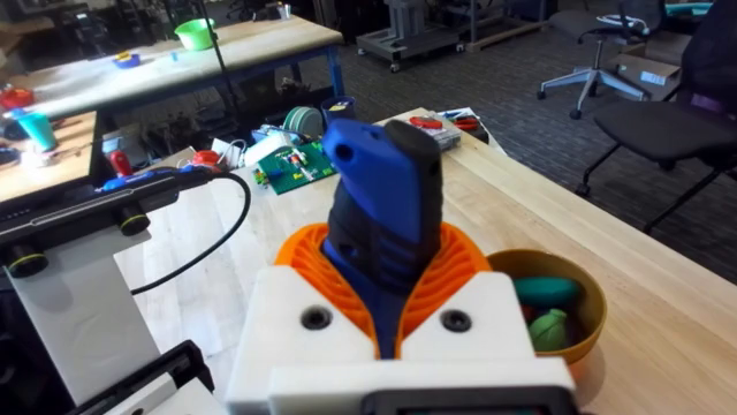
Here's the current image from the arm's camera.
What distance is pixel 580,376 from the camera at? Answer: 469 mm
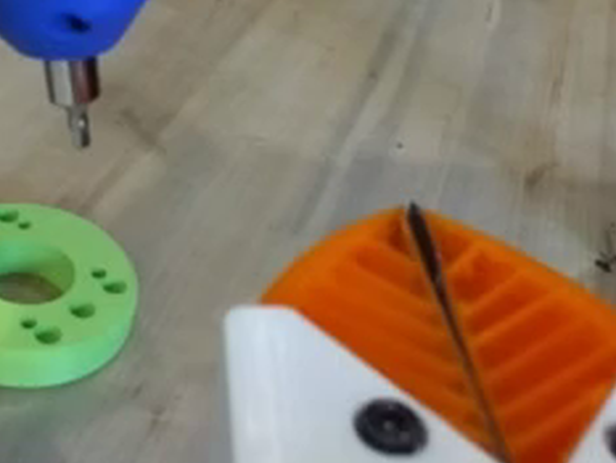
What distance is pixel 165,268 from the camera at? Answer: 425 mm
